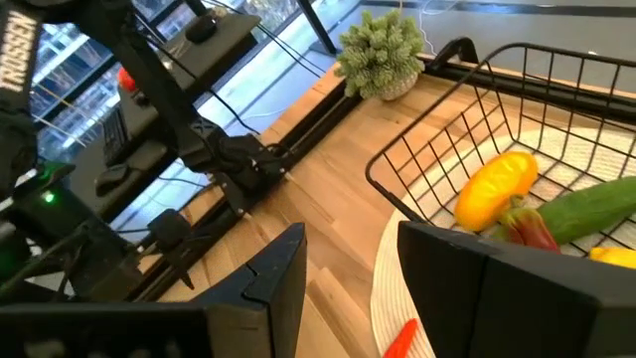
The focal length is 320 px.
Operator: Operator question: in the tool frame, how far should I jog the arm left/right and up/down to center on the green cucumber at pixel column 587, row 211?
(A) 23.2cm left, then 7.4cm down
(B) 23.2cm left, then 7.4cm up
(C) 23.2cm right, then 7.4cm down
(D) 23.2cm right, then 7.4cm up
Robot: (C) 23.2cm right, then 7.4cm down
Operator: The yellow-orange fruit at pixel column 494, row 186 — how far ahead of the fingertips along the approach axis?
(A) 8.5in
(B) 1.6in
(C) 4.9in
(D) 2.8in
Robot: (A) 8.5in
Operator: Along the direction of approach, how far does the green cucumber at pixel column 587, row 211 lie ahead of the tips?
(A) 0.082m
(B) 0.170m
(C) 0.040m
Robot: (B) 0.170m
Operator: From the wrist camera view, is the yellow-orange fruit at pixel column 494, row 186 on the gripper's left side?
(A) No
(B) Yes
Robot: (A) No
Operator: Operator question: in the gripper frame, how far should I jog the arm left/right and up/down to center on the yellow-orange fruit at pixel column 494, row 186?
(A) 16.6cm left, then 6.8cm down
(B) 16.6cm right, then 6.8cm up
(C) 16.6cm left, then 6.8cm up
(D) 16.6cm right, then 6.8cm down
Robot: (D) 16.6cm right, then 6.8cm down
